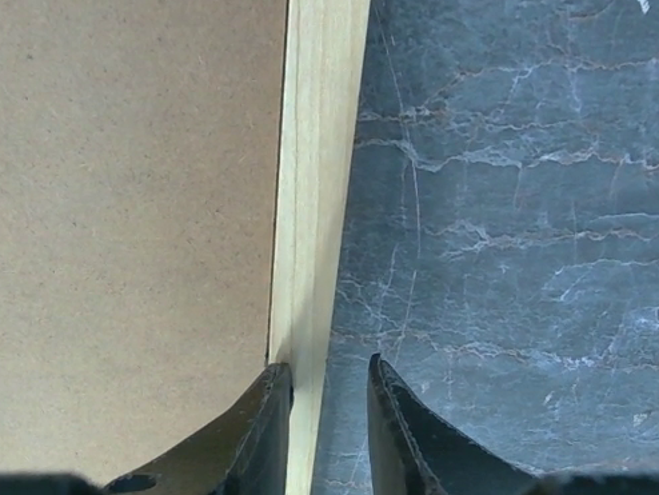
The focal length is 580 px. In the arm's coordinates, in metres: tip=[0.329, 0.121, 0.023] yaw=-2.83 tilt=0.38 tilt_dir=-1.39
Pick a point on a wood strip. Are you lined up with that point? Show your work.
Wood strip: pixel (303, 299)
Where the gripper would land: (327, 358)
Offset right in the picture ≈ -0.006 m
Offset up in the picture ≈ 0.018 m
Picture right, in the arm's axes = (cos(yaw), sin(yaw)) = (cos(-2.83), sin(-2.83)) = (-0.952, -0.307)
Picture up, in the arm's axes = (-sin(yaw), cos(yaw)) = (0.307, -0.952)
Move = offset right × picture right + offset up × picture up = -0.006 × (-0.952, -0.307) + 0.018 × (0.307, -0.952) = (0.011, -0.015) m
Target = tip + move = (0.329, 0.121) + (0.011, -0.015) = (0.340, 0.106) m
Length of the move = √(0.011² + (-0.015)²) = 0.019 m
Lined up (within 0.02 m)? 0.019 < 0.02, so yes
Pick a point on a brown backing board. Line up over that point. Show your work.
Brown backing board: pixel (24, 144)
Where the gripper would land: (327, 358)
Offset right in the picture ≈ -0.067 m
Offset up in the picture ≈ 0.056 m
Picture right, in the arm's axes = (cos(yaw), sin(yaw)) = (cos(-2.83), sin(-2.83)) = (-0.952, -0.307)
Picture up, in the arm's axes = (-sin(yaw), cos(yaw)) = (0.307, -0.952)
Move = offset right × picture right + offset up × picture up = -0.067 × (-0.952, -0.307) + 0.056 × (0.307, -0.952) = (0.081, -0.033) m
Target = tip + move = (0.329, 0.121) + (0.081, -0.033) = (0.410, 0.088) m
Length of the move = √(0.081² + (-0.033)²) = 0.087 m
Lined up before moving (within 0.02 m)? 0.087 ≥ 0.02, so no
